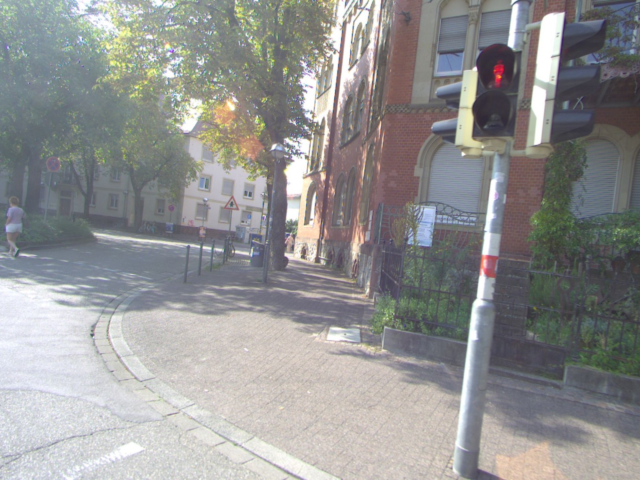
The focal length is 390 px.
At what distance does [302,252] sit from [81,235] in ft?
38.9

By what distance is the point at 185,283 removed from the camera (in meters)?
10.3

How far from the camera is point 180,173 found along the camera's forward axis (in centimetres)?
3559

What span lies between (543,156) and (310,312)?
5477 millimetres

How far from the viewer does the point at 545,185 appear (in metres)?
8.07

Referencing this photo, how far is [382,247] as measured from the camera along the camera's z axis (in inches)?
378

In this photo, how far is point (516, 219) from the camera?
32.6 ft

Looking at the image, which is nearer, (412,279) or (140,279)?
(412,279)

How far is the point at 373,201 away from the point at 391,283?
584cm

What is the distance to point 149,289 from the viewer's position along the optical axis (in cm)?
879

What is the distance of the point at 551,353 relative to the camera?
14.9 ft

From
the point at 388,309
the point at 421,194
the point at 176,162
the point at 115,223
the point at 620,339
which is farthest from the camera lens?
the point at 115,223

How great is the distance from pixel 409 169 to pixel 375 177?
120 cm

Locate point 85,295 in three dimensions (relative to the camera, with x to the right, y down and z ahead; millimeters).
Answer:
(-4374, 1003, 7504)

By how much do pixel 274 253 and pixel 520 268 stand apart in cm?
1073

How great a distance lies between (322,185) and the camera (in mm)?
22783

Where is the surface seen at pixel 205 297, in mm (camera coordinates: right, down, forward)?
(-2387, 1160, 8305)

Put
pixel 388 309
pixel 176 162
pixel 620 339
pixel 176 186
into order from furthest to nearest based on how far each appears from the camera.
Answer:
pixel 176 186 → pixel 176 162 → pixel 388 309 → pixel 620 339

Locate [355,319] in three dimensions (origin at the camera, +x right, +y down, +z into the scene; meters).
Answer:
(0.65, 1.39, 7.12)

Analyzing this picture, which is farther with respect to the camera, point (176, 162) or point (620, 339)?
point (176, 162)

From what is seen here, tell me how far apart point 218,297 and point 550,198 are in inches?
287

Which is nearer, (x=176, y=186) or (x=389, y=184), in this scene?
(x=389, y=184)

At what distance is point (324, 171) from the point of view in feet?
74.4
